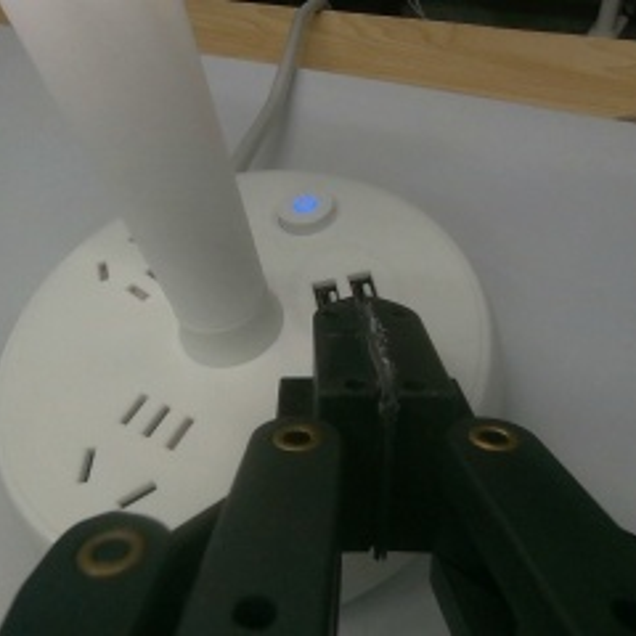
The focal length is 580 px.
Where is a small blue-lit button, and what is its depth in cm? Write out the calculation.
Location: (306, 213)
Opposite edges: (279, 213), (332, 213)
Apparent size = 332 - 279 = 53 px
True size ≈ 1.4 cm
Depth = focal length × true size / apparent size = 580 × 1.4 / 53 = 15.3 cm
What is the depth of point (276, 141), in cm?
22.8
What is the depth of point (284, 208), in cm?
15.2
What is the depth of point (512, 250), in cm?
17.5
